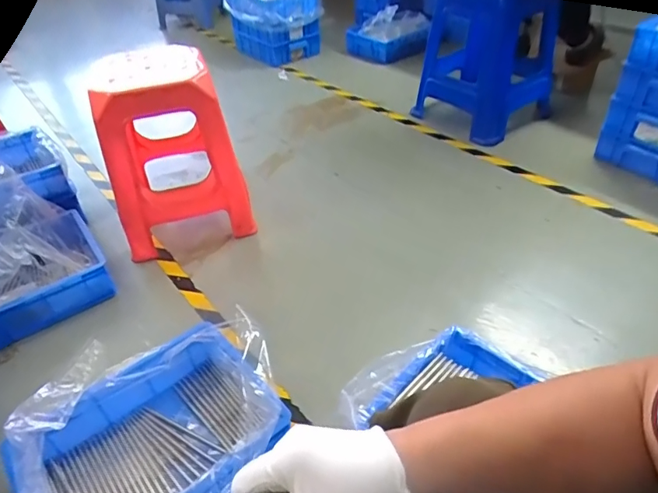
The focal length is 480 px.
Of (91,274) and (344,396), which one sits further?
(91,274)

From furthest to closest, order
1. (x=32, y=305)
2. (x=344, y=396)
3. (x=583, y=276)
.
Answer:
(x=583, y=276) → (x=32, y=305) → (x=344, y=396)

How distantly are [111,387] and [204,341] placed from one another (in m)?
0.184

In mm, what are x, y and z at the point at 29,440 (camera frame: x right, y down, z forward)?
(-492, 318, 793)

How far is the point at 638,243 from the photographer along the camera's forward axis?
1.249 metres

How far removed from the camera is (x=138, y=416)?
971 mm

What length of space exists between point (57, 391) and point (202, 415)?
0.267 m

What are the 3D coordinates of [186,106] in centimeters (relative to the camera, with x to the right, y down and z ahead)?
(-36.4, -35.8, 123.3)

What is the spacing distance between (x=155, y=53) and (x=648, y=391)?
4.617ft

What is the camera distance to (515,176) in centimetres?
158.5

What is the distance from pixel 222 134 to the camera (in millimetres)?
1334

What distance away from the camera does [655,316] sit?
1189 mm

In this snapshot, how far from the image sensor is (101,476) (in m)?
0.890

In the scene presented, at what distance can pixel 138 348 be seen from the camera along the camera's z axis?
1.163m

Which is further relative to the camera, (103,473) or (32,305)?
(32,305)

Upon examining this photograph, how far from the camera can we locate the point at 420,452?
320 mm

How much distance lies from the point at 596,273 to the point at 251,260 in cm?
93.8

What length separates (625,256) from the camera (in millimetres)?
1258

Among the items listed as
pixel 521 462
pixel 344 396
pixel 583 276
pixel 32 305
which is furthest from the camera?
pixel 583 276

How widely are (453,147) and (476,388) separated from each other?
4.859 ft

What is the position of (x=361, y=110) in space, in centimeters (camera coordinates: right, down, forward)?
(14.5, -61.0, 217.4)

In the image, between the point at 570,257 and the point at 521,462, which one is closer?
the point at 521,462

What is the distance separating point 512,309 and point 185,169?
4.708ft
